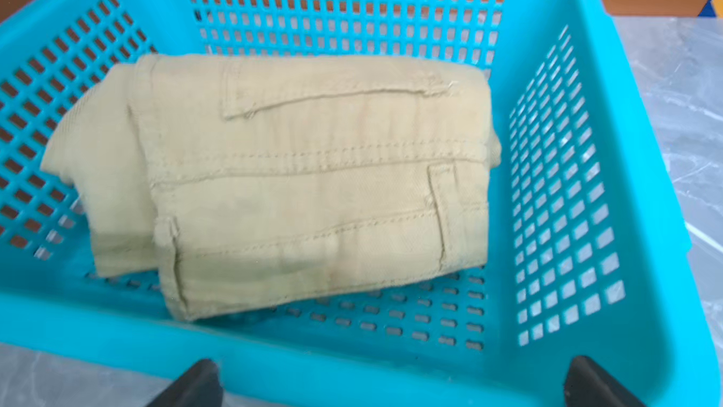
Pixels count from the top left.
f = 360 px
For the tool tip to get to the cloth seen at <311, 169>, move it 0.045 m to the left, 0.002 m up and 0.112 m forward.
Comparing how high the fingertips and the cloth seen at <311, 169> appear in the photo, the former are lower.
